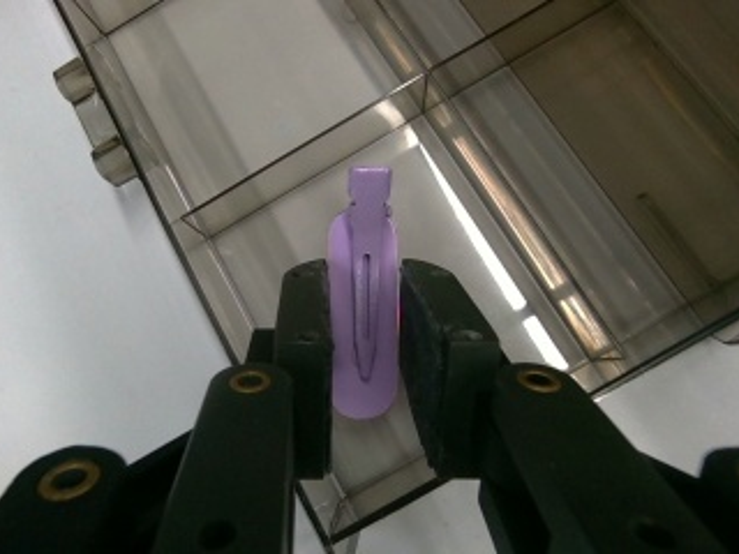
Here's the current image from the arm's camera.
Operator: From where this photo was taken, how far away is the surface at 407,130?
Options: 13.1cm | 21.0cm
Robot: 13.1cm
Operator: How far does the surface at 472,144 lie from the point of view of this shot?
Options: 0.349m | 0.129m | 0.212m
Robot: 0.129m
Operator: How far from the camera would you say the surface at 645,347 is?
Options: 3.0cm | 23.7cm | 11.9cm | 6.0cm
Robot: 11.9cm
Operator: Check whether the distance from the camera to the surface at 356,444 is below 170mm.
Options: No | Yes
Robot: Yes
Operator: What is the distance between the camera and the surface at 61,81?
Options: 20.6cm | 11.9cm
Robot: 11.9cm
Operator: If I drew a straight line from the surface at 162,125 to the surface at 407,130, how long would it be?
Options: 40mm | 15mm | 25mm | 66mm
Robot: 66mm
